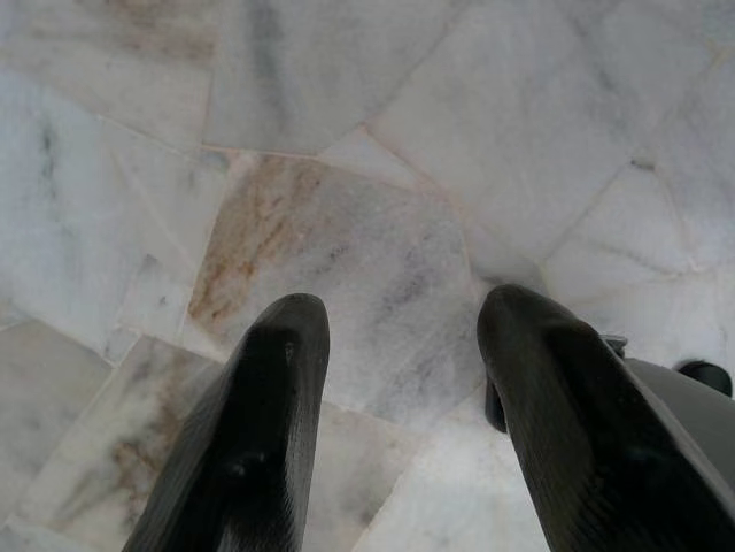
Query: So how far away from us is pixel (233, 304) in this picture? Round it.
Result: 26 in
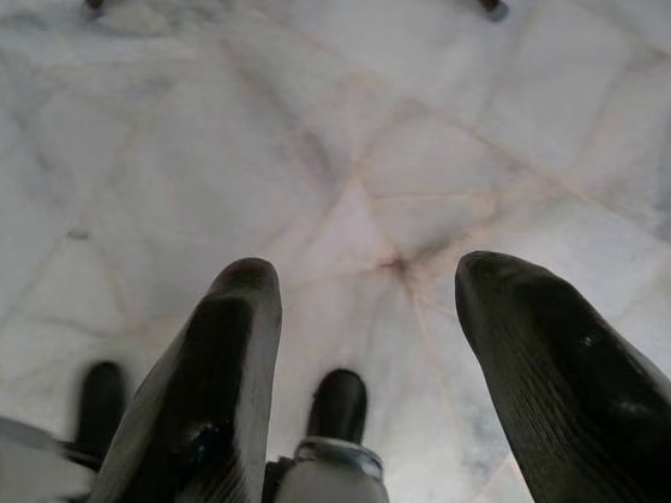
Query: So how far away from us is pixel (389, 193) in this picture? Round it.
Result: 27 in
